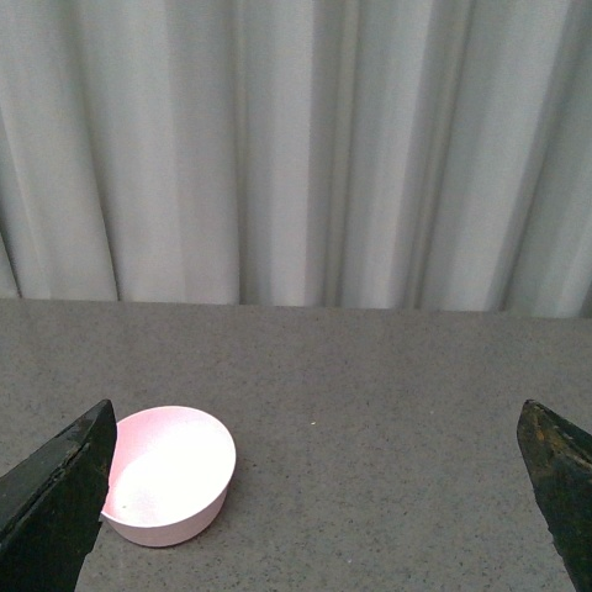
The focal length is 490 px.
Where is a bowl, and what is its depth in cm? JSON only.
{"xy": [174, 456], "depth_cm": 46.4}
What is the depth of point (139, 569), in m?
0.373
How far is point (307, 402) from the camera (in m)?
0.531
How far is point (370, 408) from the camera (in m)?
0.521
